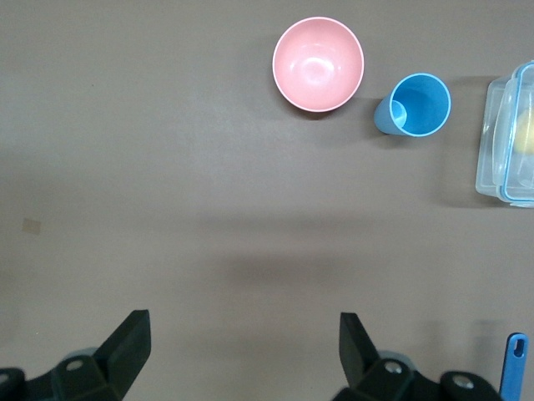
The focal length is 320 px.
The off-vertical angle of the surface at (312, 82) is 89 degrees.
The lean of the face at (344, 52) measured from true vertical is 41 degrees.
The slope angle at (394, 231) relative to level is 0 degrees.
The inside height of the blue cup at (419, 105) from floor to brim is 4 inches.
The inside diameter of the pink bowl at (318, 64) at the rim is 5 inches.
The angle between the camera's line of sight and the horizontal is 84 degrees.
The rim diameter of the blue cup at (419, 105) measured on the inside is 3 inches.
